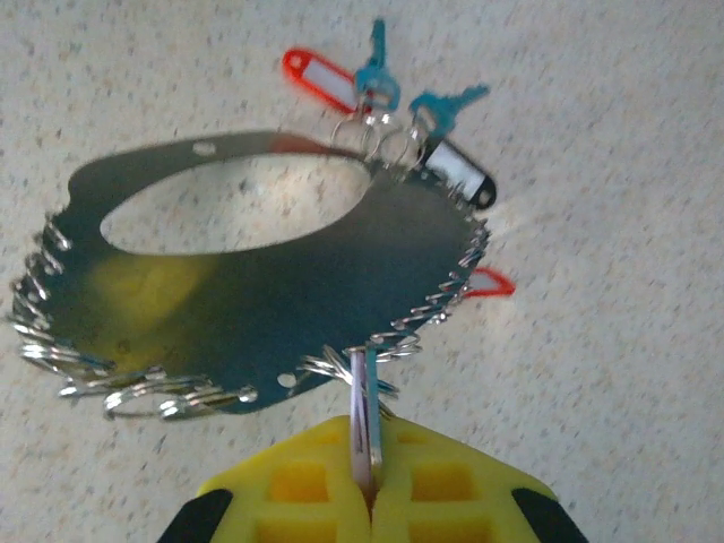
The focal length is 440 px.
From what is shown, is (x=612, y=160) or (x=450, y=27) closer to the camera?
(x=450, y=27)

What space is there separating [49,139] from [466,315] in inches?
7.75

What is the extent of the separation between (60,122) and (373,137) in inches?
5.33

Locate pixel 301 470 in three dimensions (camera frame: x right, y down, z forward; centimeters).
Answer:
(-1.0, 3.1, 7.1)

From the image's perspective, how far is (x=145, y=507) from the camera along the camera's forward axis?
16.5 cm

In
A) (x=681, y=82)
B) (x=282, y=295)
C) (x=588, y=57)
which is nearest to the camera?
(x=282, y=295)

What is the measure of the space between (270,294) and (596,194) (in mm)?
214

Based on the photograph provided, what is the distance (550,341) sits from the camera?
0.760 ft

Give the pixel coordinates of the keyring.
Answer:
(283,294)

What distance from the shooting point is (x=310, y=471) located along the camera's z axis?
71mm

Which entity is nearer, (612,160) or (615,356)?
(615,356)

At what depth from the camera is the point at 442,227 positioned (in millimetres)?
177

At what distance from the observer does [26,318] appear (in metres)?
0.102

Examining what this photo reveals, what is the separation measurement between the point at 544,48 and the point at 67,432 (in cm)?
31.2

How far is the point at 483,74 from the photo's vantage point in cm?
24.8

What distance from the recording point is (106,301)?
112 millimetres

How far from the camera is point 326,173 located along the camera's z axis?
209mm

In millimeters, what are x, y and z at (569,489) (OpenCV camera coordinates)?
(103, 107, 220)
